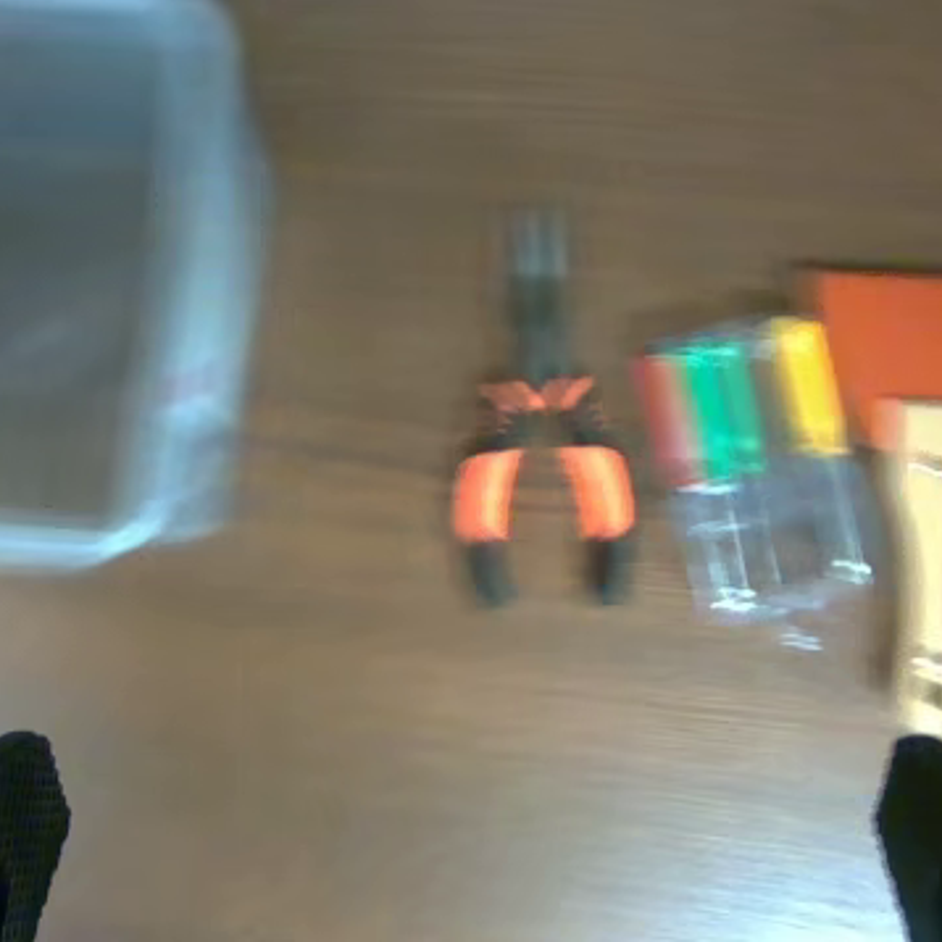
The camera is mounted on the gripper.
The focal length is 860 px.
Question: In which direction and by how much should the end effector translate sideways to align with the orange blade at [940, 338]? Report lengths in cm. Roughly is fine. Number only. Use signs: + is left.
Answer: -19

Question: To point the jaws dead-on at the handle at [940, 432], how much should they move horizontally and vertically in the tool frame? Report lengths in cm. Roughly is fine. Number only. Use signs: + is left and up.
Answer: [-19, -6]

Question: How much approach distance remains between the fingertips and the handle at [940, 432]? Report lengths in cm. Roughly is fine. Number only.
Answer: 24

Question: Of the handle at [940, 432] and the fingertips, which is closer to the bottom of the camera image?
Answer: the fingertips

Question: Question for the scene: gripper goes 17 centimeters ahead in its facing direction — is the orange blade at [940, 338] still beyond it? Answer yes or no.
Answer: yes

